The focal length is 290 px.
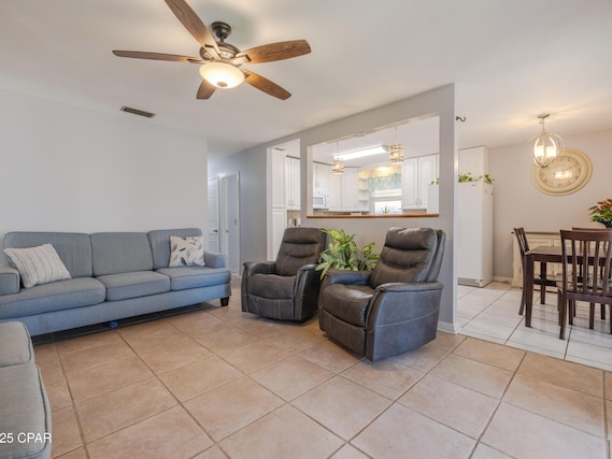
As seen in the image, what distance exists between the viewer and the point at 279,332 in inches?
112

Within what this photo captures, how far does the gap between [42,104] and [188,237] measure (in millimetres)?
2122

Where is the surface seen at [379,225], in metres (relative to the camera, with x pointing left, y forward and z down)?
(-0.90, 3.52, -0.05)

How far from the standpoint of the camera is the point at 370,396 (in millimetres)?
1796

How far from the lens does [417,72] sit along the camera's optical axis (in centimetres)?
258

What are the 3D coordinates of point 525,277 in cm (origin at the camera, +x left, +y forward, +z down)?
(-236, 301, 52)

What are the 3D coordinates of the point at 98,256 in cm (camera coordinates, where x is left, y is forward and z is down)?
(239, 346, 31)

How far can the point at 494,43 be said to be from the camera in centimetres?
213

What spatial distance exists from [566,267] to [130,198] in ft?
16.4

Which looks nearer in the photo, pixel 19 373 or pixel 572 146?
pixel 19 373

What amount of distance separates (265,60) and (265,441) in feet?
7.41

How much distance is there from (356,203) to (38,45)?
18.9 ft

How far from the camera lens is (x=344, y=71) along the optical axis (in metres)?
2.60

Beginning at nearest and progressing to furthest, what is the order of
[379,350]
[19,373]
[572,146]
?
1. [19,373]
2. [379,350]
3. [572,146]

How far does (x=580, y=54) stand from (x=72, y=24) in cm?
379

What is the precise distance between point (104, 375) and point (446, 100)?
3.72 m

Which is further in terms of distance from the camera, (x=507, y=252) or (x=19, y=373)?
(x=507, y=252)

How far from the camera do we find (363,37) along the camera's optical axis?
2.11m

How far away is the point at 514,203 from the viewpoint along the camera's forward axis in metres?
4.96

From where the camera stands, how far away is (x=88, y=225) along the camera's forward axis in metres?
3.69

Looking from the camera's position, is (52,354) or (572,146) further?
(572,146)

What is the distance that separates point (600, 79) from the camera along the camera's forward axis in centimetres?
260

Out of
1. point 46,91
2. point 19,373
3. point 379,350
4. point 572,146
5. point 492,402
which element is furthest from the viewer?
point 572,146
